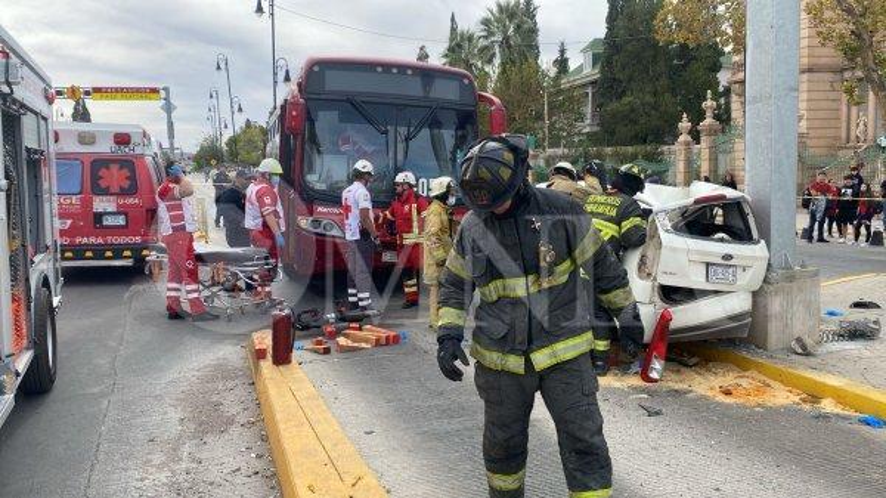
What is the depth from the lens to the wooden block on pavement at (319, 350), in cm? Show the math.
Edges: (304, 349), (331, 350)
Actual span across the view ≈ 24.3 cm
Span in the image = √((331 - 304)² + (350 - 349)²) = 27 px
Focal length ≈ 800 px
Distance = focal length × actual span / span in the image = 800 × 24.3 / 27 = 720.0 cm
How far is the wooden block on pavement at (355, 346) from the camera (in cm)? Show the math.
Edges: (335, 339), (370, 348)
Actual span across the view ≈ 33.6 cm
Span in the image = √((370 - 335)² + (348 - 339)²) = 36 px
Distance = focal length × actual span / span in the image = 800 × 33.6 / 36 = 746.7 cm
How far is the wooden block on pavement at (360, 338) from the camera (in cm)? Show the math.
Edges: (342, 333), (377, 342)
Actual span across the view ≈ 34.7 cm
Span in the image = √((377 - 342)² + (342 - 333)²) = 36 px
Distance = focal length × actual span / span in the image = 800 × 34.7 / 36 = 771.1 cm
